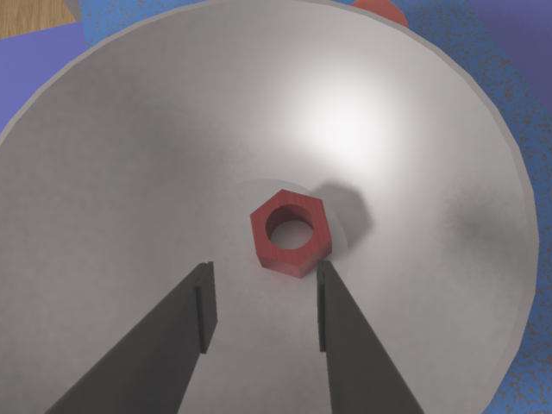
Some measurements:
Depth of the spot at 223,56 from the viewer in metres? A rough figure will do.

0.21 m

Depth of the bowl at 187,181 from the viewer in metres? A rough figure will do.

0.23 m

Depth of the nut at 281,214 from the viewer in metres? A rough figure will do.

0.21 m

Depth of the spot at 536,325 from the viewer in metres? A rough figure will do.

0.18 m

